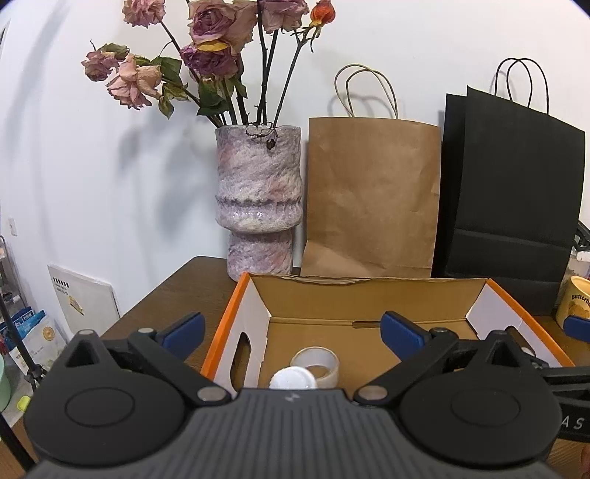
The camera is separated from the brown paper bag located at [370, 199] by 384 mm.
From the lens, the black paper bag located at [512, 192] is about 289 mm away.
The surface at [311, 124] and the white cap located at [293, 378] differ in depth, and the closer of them is the white cap located at [293, 378].
The camera is separated from the surface at [233, 189] by 357 mm.
Seen from the camera, the surface at [495, 264] lies at a depth of 324 mm.
From the viewpoint of this photo, the surface at [104, 149] is 526 mm away.
Comparing the surface at [262, 118] and the surface at [299, 373], the smaller distance from the camera belongs to the surface at [299, 373].
